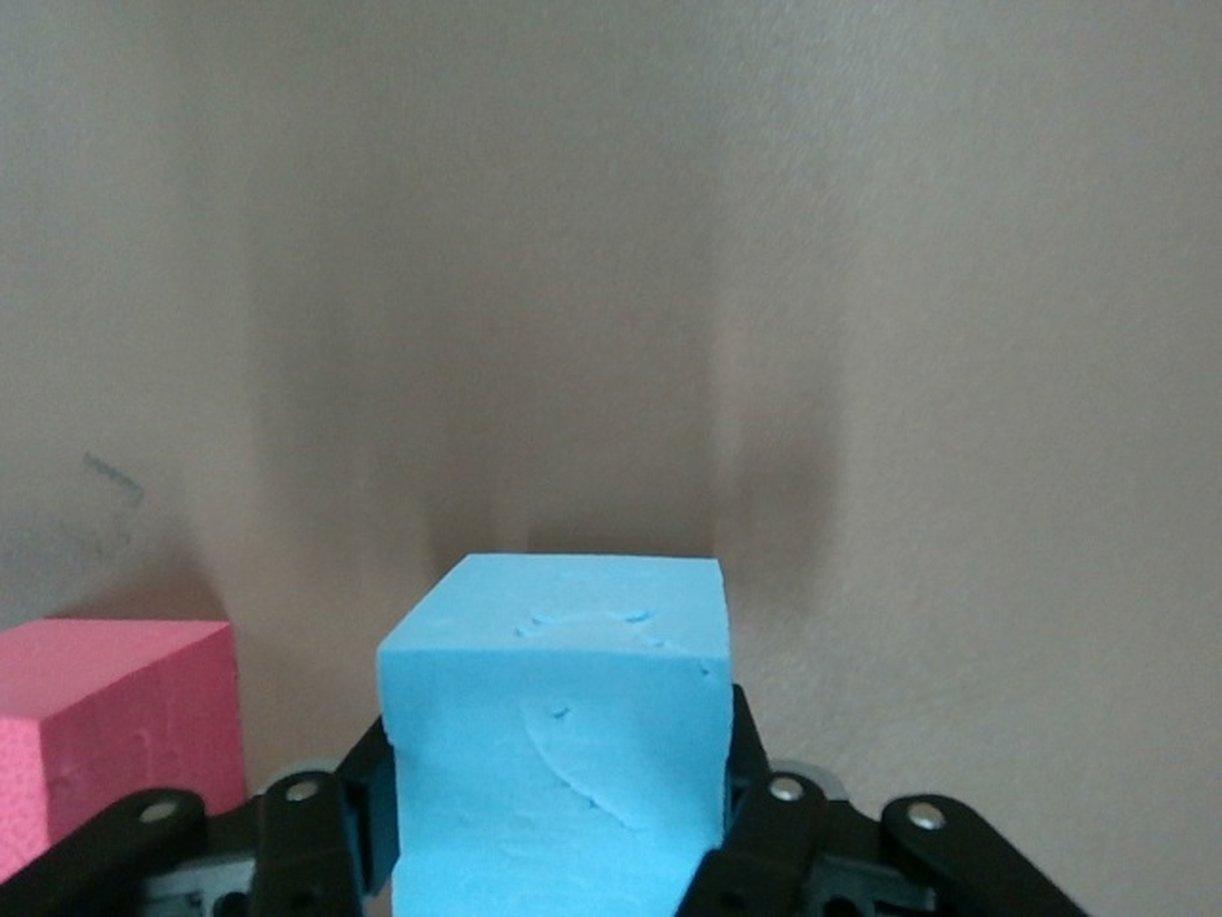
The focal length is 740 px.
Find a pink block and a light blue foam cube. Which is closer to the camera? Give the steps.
Pink block: pixel (117, 707), depth ~ 16.1 cm
Light blue foam cube: pixel (558, 702), depth ~ 12.1 cm
Compare the depths: 12.1 < 16.1
Closer to the camera: light blue foam cube
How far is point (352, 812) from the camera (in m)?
0.114
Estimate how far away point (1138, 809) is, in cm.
17.8
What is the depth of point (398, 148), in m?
0.182
